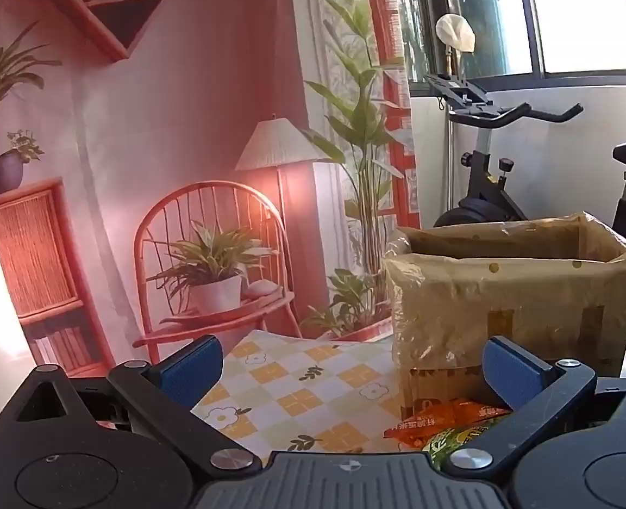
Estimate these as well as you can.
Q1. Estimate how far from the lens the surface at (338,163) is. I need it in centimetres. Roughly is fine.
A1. 114 centimetres.

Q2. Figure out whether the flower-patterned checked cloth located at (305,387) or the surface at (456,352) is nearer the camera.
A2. The surface at (456,352).

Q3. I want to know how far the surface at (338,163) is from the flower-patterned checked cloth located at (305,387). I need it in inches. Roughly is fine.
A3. 28 inches.

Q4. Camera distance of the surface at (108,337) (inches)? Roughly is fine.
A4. 35 inches.

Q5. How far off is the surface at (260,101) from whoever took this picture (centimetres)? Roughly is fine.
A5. 98 centimetres.

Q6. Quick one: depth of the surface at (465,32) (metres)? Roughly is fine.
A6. 1.54 metres.

